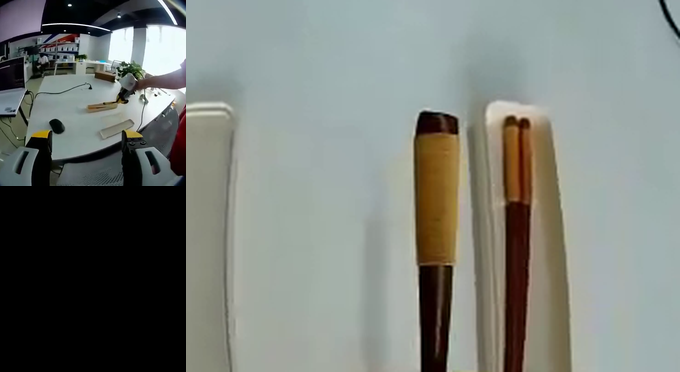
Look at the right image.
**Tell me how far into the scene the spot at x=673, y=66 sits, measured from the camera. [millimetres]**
376 mm.

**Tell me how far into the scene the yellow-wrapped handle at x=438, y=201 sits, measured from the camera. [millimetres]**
128 mm.

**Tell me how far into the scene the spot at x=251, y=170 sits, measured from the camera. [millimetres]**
220 mm.

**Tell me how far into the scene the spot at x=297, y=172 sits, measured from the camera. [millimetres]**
227 mm.

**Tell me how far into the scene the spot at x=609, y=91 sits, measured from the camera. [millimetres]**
324 mm.

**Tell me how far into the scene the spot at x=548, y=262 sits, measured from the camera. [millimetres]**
236 mm.

